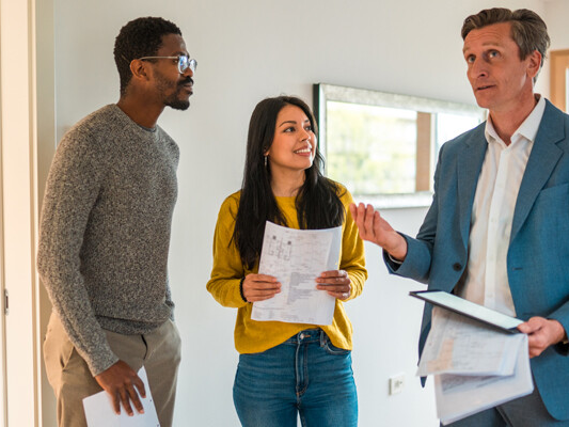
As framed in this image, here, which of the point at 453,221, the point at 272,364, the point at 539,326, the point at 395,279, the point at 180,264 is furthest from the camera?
the point at 395,279

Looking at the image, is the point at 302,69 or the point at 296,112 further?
the point at 302,69

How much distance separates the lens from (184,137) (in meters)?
2.48

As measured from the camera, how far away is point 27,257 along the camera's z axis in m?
2.05

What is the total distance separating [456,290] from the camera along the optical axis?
161 centimetres

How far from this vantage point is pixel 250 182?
2.04m

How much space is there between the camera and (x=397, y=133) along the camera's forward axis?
142 inches

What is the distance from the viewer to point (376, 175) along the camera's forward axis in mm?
3458

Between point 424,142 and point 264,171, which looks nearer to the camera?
point 264,171

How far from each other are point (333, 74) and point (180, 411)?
5.86 ft

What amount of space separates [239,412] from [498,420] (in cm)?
83

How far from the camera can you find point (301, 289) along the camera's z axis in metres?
1.93

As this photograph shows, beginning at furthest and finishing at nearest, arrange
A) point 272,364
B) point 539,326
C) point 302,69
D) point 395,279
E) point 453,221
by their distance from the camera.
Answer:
point 395,279 > point 302,69 > point 272,364 > point 453,221 > point 539,326

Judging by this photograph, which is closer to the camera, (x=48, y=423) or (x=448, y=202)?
(x=448, y=202)

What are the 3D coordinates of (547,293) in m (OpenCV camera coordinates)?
(0.60, 0.18, 1.41)

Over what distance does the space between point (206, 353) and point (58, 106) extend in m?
1.17

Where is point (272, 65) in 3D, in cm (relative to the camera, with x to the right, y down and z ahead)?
(-5, -68, 285)

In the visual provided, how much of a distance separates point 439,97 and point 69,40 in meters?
2.58

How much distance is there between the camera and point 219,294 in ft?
6.43

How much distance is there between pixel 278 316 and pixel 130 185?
598 millimetres

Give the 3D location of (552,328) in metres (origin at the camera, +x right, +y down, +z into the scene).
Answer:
(0.56, 0.24, 1.29)

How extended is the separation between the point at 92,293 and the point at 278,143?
0.76 meters

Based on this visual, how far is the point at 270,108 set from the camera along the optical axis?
2087 millimetres
